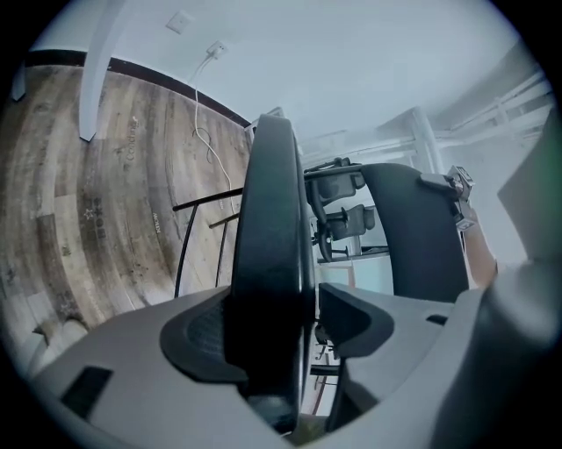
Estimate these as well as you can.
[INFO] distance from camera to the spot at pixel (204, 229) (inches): 25.7
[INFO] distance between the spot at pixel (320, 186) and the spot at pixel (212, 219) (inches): 53.1
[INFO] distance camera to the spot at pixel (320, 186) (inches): 63.5
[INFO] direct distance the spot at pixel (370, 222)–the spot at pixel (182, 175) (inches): 87.2
